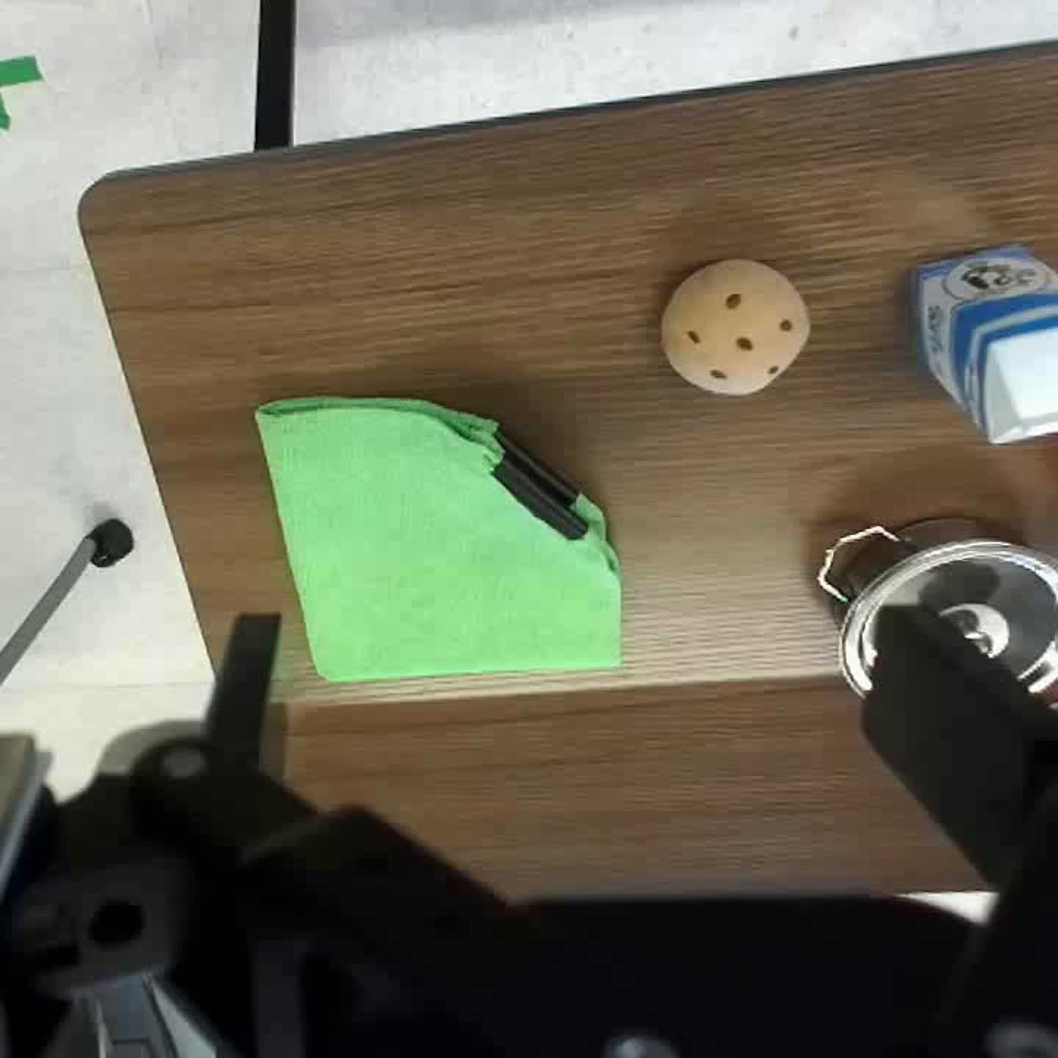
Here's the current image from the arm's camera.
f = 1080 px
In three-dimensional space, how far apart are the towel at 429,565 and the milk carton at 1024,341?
25.6 cm.
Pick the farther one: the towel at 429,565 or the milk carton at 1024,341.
The towel.
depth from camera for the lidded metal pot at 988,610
47.0 cm.
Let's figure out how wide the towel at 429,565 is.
14.7 cm.
